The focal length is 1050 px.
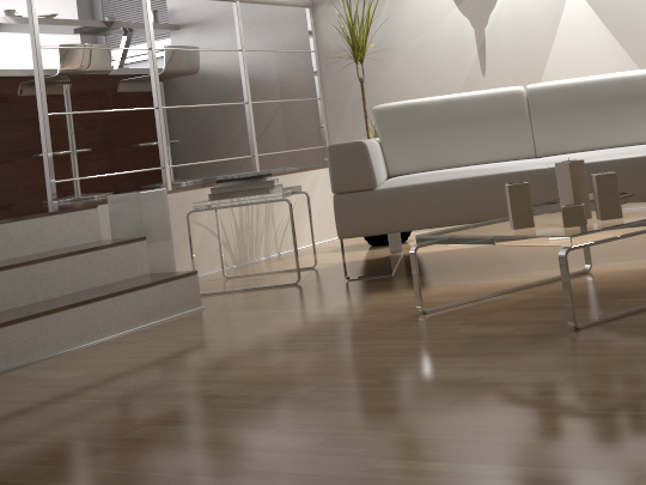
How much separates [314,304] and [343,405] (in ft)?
5.08

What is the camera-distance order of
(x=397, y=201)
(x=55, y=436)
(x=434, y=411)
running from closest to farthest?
(x=434, y=411) < (x=55, y=436) < (x=397, y=201)

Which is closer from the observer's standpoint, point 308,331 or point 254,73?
point 308,331

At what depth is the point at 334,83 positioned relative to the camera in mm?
6452

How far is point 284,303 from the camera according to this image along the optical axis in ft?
13.4

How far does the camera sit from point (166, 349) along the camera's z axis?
3.45 m

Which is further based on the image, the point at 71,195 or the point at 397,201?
the point at 71,195

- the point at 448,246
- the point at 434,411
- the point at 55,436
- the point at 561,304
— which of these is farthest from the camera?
the point at 448,246

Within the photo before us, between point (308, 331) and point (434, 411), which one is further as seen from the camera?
point (308, 331)

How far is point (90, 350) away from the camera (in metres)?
3.63

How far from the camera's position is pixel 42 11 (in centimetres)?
772

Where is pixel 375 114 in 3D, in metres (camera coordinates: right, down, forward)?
(0.25, -0.60, 4.94)

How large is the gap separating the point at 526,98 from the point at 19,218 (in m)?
2.33

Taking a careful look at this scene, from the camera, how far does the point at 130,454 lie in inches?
89.2

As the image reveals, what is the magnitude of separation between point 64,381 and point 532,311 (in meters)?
1.39

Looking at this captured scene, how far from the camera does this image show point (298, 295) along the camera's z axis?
4.27 metres

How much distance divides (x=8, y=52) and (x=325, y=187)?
3063mm

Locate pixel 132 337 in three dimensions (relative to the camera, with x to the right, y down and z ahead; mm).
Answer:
(-665, 320, 3784)

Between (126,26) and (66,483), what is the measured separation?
4.91 m

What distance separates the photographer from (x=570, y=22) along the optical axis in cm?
559

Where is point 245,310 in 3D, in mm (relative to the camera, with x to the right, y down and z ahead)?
(-288, 248, 4041)

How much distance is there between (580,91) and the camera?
4784 millimetres

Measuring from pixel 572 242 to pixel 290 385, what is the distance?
0.85 metres
